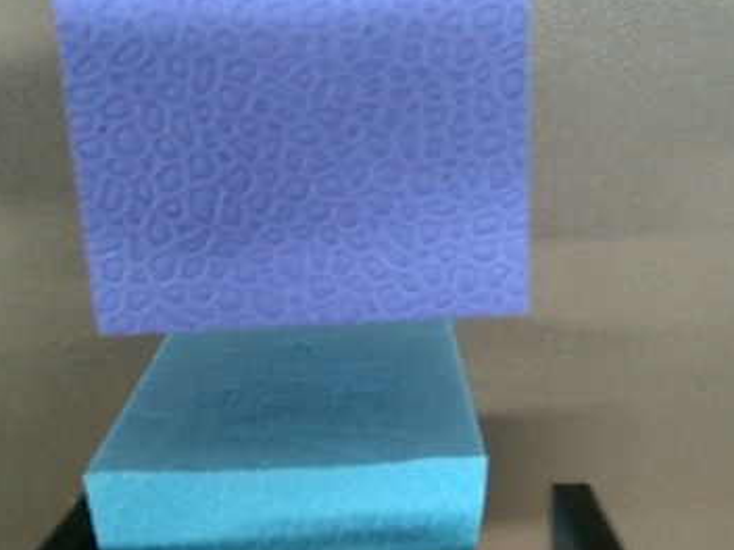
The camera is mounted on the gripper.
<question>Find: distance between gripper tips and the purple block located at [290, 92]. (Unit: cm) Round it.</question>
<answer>10 cm.</answer>
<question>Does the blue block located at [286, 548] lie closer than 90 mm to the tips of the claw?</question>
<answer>yes</answer>
